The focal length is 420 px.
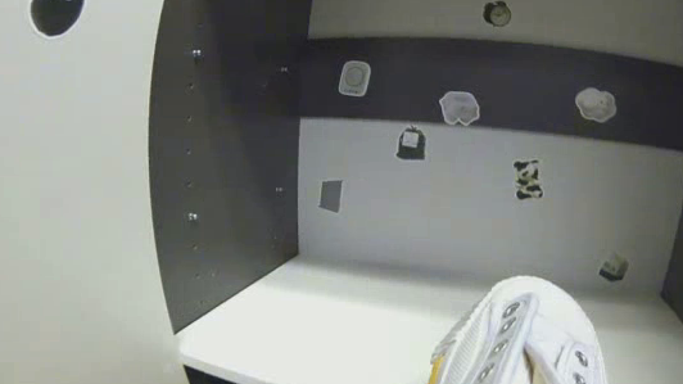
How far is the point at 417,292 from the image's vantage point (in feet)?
1.424

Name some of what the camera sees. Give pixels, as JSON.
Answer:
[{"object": "shoe cabinet", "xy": [430, 349]}]

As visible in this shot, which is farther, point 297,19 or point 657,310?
point 297,19

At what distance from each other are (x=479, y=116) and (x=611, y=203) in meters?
0.198

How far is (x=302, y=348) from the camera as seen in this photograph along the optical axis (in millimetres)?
320

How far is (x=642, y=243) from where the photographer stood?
393 millimetres

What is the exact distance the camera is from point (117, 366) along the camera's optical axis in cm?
24.2

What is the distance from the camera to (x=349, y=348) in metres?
0.320

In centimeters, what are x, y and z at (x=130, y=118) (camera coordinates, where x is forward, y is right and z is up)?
(26.3, -15.5, 6.0)

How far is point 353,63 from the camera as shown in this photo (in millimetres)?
493

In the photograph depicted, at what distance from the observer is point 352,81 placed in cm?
49.7

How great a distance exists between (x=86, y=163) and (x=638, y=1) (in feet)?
1.890

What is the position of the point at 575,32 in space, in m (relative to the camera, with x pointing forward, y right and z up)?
(0.387, 0.258, 0.219)

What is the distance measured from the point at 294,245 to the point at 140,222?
0.941 ft

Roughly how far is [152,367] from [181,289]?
0.278 feet

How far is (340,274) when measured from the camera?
19.27 inches

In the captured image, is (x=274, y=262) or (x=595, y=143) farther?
(x=274, y=262)

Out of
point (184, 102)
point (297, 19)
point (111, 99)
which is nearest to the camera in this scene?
point (111, 99)
